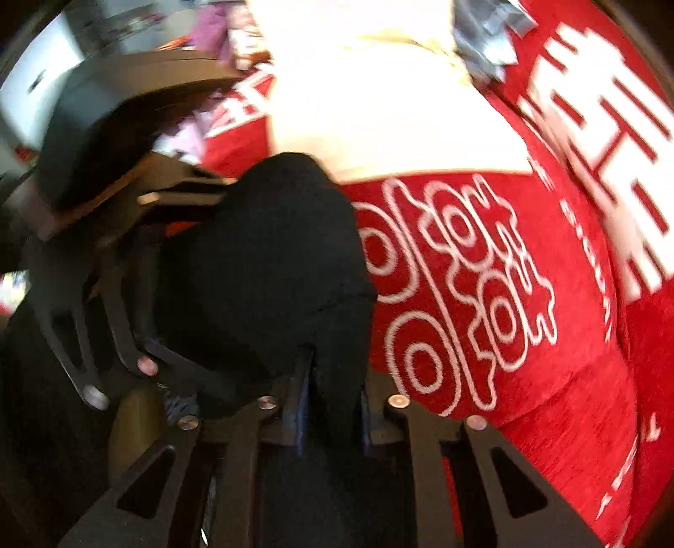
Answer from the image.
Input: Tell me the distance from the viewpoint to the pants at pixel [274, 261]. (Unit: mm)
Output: 122
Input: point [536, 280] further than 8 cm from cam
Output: yes
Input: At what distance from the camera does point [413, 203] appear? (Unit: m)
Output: 0.201
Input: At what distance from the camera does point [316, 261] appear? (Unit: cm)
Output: 12.0
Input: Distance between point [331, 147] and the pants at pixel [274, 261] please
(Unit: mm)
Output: 163
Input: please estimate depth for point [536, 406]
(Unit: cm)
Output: 14.8
